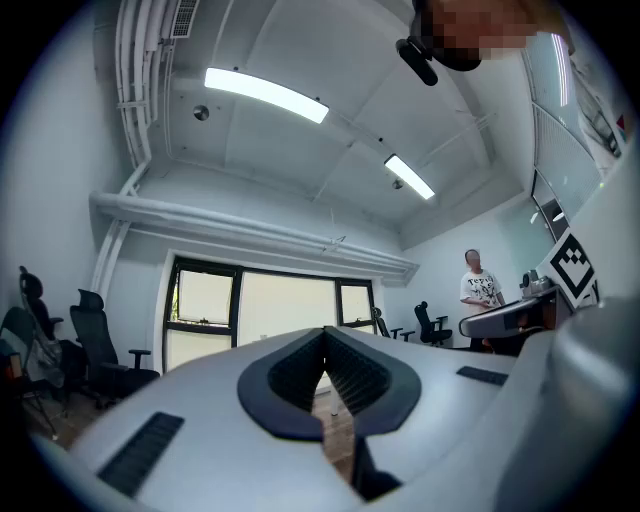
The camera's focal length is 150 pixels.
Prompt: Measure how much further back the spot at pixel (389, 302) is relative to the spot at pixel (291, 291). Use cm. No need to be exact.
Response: 61cm

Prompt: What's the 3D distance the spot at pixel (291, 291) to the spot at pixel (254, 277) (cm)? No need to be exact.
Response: 60cm

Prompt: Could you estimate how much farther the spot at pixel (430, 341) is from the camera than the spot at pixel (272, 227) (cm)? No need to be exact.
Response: 72cm

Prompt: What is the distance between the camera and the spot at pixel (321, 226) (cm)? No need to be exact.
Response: 248cm

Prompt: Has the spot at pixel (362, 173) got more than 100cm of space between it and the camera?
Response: yep

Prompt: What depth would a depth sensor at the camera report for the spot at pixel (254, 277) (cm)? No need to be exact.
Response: 207cm

